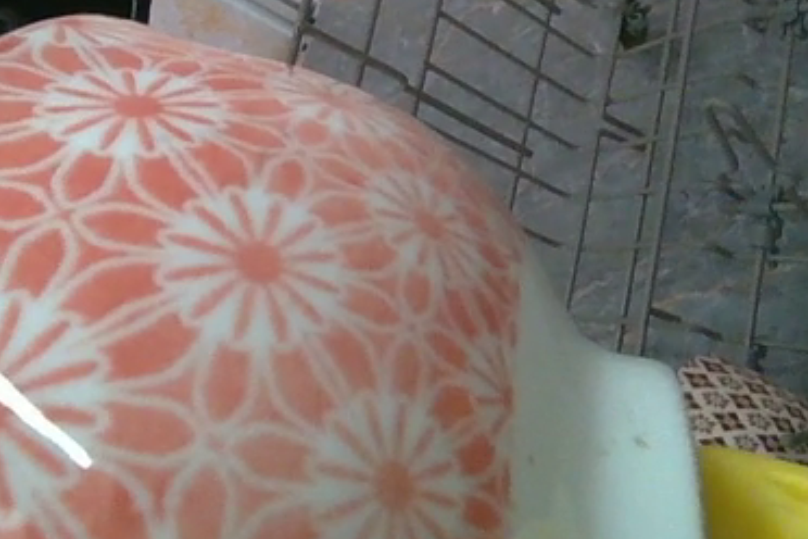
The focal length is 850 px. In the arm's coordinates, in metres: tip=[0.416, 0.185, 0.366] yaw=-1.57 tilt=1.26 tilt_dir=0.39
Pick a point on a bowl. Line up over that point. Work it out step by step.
Bowl: at (159, 348)
Going straight down, the gripper lands: right of the picture
Offset right in the picture: about 0.022 m, after correcting for the viewing angle (in raw pixels, the point is left of the landing spot)
Offset up in the picture: about -0.001 m
Picture right, in the arm's axes = (cos(yaw), sin(yaw)) = (cos(-1.57), sin(-1.57)) = (0.001, -1.000)
Picture up, in the arm's axes = (-sin(yaw), cos(yaw)) = (1.000, 0.001)
Move = offset right * picture right + offset up * picture up = 0.022 * (0.001, -1.000) + (-0.001) * (1.000, 0.001) = (-0.001, -0.022) m
Target = tip + move = (0.416, 0.185) + (-0.001, -0.022) = (0.415, 0.163) m
Distance to move = sqrt((-0.001)^2 + (-0.022)^2) = 0.022 m
Lined up to begin with (within 0.02 m)? 0.022 >= 0.02, so no
